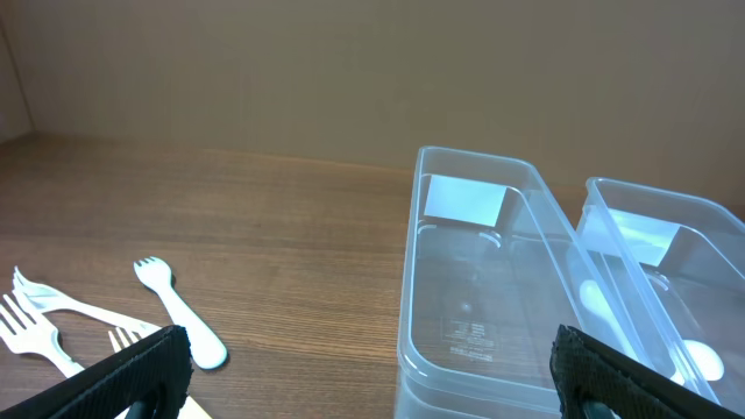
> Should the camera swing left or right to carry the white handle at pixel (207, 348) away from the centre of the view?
Right
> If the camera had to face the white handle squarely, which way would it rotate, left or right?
Left
